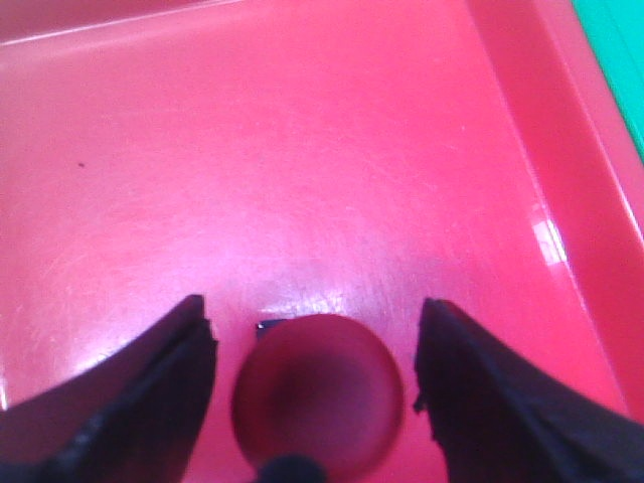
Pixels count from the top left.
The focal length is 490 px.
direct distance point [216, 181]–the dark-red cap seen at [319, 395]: 10.7 centimetres
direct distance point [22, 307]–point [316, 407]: 12.4 centimetres
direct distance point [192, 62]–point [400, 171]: 9.4 centimetres
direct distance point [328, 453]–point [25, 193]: 15.0 centimetres
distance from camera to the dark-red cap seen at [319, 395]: 10.3 centimetres
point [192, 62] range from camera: 19.9 centimetres
